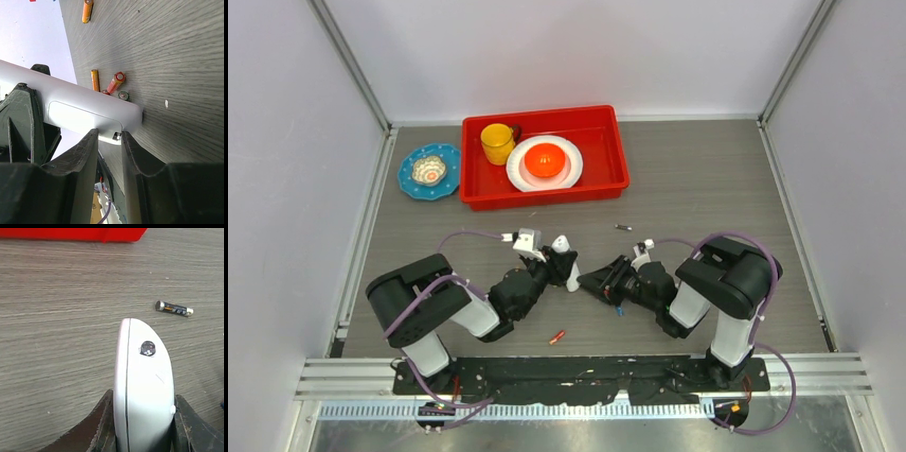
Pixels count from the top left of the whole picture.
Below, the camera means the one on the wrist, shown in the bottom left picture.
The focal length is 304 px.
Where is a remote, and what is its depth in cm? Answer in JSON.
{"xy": [141, 359], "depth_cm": 9.4}
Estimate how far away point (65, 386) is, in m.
0.22
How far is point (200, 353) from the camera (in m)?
0.31
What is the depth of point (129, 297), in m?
0.29
